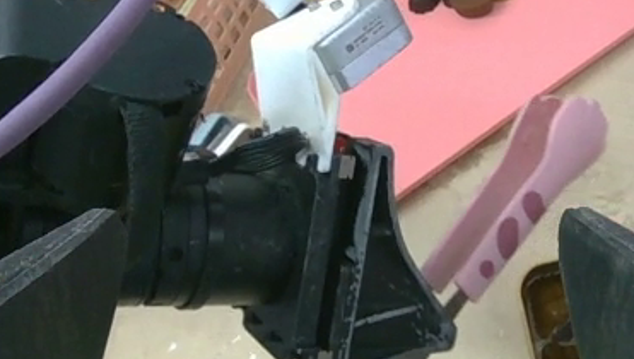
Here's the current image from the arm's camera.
1. Identify whichever of the point at 243,356 and the point at 16,50 lies farther from the camera.
I think the point at 243,356.
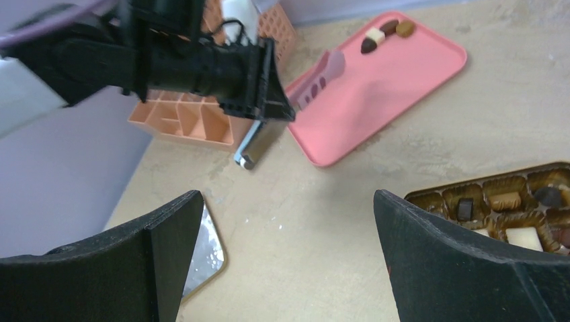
2. Identify whichever of the point at 399,88 and the point at 85,77 lies farther from the camera.
I think the point at 399,88.
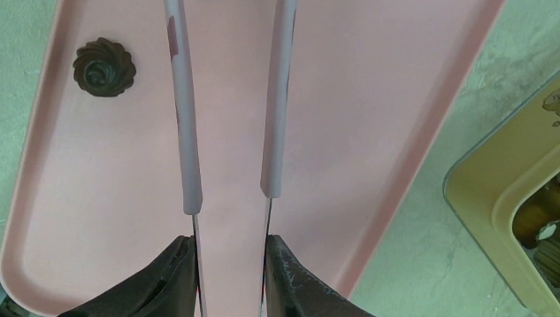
3. Identify whichever of the point at 387,282 and the point at 79,208 lies farther from the camera.
I think the point at 387,282.
